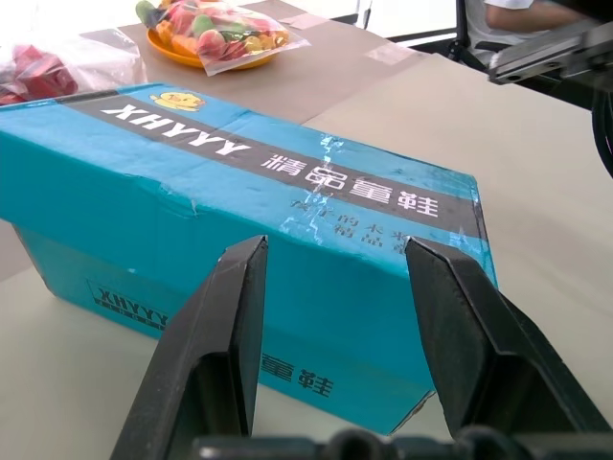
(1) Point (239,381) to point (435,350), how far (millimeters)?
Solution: Approx. 43 mm.
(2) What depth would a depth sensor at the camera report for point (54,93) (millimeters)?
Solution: Approx. 349 mm.
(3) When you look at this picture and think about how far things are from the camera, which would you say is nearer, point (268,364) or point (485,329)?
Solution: Point (485,329).
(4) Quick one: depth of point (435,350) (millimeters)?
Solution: Approx. 81 mm.
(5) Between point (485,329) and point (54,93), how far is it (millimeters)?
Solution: Approx. 415 mm.
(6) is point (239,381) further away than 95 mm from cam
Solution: Nope.
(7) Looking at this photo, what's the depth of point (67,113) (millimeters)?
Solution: Approx. 177 mm.
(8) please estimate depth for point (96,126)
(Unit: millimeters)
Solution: Approx. 172 mm.
